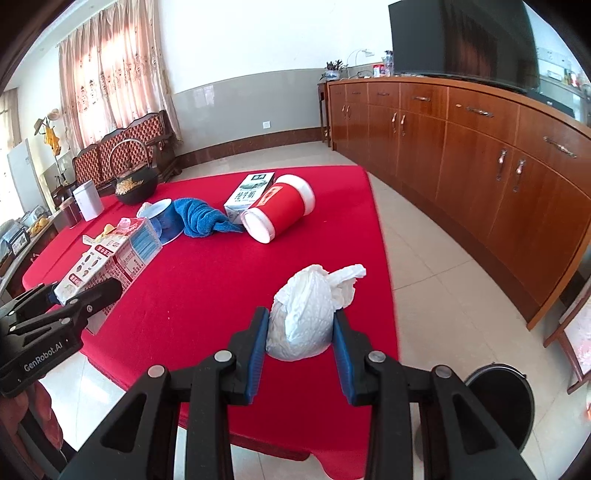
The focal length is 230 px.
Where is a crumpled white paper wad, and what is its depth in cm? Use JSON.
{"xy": [303, 314], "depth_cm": 10.1}
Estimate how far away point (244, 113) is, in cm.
222.5
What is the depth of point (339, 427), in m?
0.125
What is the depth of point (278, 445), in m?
0.122
